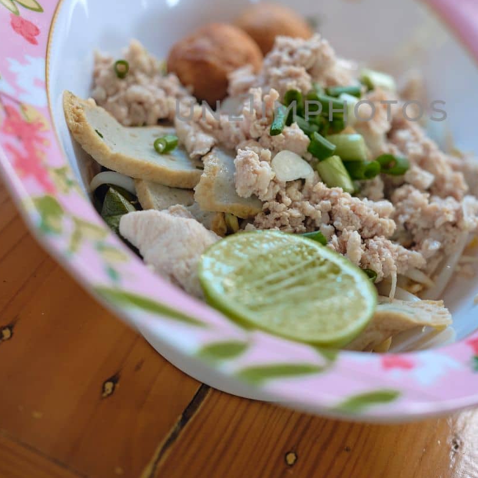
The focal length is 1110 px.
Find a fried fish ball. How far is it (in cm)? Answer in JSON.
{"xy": [212, 59], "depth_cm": 33.1}
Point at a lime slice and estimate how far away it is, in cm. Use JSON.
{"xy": [288, 286], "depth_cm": 26.8}
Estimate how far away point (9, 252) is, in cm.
28.8
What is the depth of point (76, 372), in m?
0.275
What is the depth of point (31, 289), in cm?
28.4
